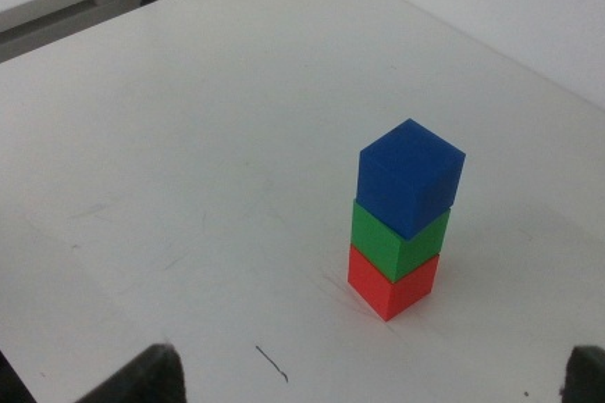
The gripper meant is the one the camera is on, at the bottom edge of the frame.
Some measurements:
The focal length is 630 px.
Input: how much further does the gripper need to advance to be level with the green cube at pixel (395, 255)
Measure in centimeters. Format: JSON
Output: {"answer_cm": 31.1}
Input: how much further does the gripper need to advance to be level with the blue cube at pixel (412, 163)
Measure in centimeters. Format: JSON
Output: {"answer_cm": 29.9}
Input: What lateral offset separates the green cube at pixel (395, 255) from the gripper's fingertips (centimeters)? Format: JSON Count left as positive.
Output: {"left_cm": -3.2}
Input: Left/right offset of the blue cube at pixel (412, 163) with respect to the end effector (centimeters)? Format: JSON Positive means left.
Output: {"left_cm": -4.0}
